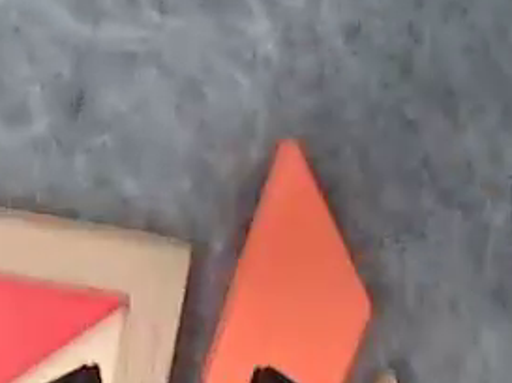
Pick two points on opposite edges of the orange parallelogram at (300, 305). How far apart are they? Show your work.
Physical span: about 2.8 cm
Edge pixels: (231, 282), (366, 327)
Apparent span = sqrt((366 - 231)^2 + (327 - 282)^2) = 142 px
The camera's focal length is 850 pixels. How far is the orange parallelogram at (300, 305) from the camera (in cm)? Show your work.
Depth = focal length * physical span / apparent span = 850 * 2.8 / 142 = 16.8 cm
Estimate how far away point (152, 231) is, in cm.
16.4
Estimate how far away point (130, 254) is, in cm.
15.7
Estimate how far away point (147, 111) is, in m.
0.158
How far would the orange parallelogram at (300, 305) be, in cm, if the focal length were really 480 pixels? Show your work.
Depth = focal length * physical span / apparent span = 480 * 2.8 / 142 = 9.5 cm
